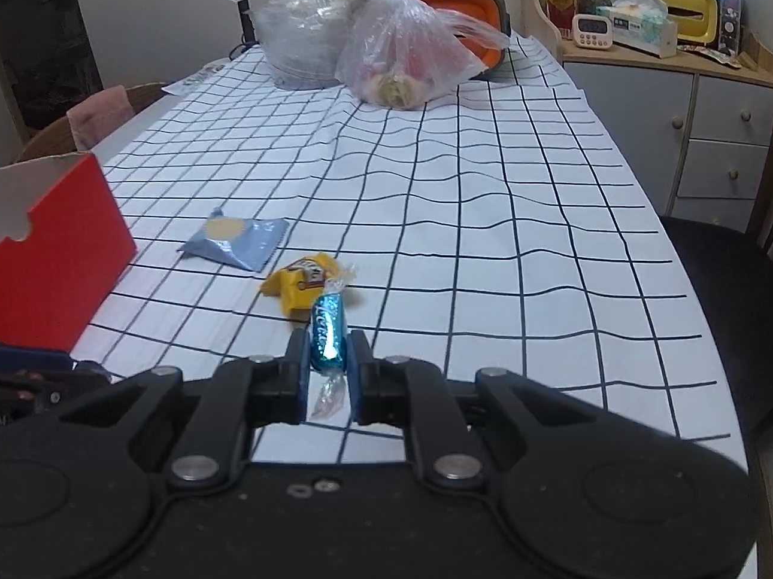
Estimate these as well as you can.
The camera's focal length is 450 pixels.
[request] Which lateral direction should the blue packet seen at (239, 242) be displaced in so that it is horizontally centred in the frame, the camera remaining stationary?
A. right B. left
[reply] A.
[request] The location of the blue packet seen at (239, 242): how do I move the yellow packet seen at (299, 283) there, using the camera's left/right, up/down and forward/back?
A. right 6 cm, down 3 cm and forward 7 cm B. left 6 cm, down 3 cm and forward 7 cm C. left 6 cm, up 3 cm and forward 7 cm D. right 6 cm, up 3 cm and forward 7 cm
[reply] C.
